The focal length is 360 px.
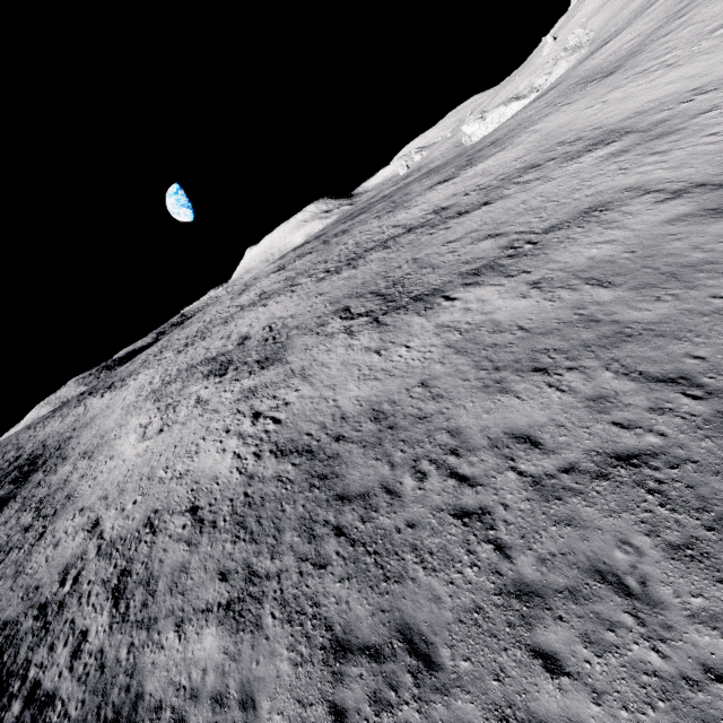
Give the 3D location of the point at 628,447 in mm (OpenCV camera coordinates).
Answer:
(6473, 2094, 8758)

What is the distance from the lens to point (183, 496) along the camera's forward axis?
16453 millimetres

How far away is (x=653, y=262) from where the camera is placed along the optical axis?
45.9 feet

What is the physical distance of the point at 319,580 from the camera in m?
9.67

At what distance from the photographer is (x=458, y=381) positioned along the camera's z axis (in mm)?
13711

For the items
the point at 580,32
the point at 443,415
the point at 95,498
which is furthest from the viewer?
the point at 580,32

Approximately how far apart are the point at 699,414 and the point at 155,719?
1503 centimetres

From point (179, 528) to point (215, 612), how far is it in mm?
5300

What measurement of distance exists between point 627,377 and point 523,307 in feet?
19.5

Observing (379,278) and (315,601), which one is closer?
(315,601)

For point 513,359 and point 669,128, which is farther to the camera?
point 669,128

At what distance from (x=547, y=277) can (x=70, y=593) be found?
24505 millimetres

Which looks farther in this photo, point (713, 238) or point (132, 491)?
point (132, 491)

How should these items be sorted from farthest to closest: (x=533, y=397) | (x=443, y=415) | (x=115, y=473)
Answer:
(x=115, y=473) > (x=443, y=415) > (x=533, y=397)

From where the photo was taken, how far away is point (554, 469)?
9172 millimetres

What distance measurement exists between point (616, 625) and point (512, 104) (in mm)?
88440

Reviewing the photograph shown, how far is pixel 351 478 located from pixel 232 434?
9.49m

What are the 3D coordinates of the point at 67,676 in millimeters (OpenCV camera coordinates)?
(-9114, 9743, 11195)

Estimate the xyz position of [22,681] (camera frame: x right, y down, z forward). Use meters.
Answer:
(-11.22, 10.58, 11.95)

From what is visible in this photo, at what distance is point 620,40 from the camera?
4825 centimetres

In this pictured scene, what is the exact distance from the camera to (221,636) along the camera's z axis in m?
9.68

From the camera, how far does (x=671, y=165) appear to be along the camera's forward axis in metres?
19.3

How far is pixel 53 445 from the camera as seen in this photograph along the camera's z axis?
1773 inches
